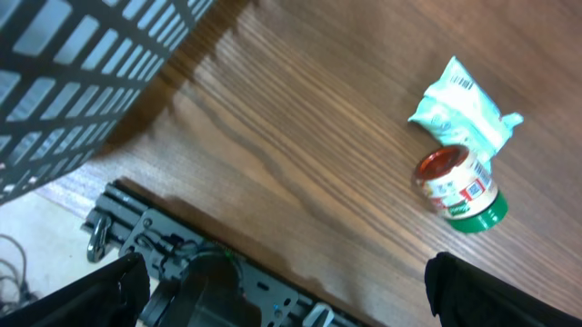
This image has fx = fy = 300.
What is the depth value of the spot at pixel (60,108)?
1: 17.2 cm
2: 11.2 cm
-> 1
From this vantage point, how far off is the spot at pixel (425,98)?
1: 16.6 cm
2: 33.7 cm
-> 2
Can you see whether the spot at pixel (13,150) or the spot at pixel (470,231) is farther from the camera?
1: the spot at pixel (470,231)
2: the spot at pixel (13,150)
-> 1
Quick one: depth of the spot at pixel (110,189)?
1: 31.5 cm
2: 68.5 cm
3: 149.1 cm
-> 1
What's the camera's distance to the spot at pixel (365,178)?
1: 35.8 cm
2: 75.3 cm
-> 1
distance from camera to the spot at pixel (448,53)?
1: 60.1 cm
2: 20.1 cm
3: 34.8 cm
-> 3
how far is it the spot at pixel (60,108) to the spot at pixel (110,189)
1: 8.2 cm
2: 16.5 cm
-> 2
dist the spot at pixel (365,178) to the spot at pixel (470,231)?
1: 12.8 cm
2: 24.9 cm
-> 1
